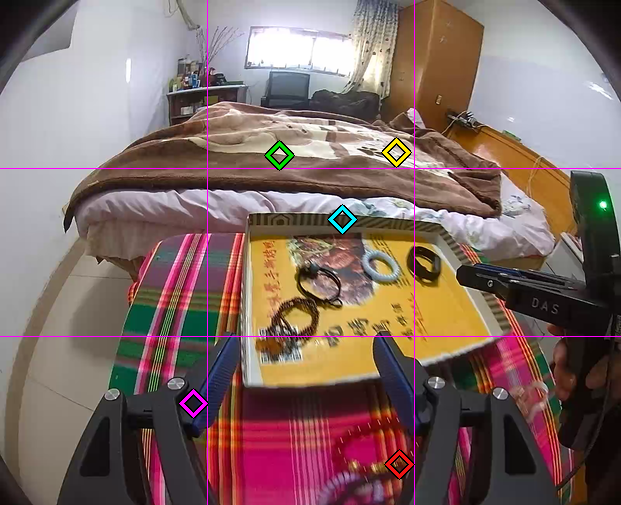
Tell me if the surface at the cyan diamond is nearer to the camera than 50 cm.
yes
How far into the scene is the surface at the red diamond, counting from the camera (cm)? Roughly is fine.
14 cm
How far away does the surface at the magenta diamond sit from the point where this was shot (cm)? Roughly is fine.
7 cm
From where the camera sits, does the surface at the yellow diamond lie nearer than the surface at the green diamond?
no
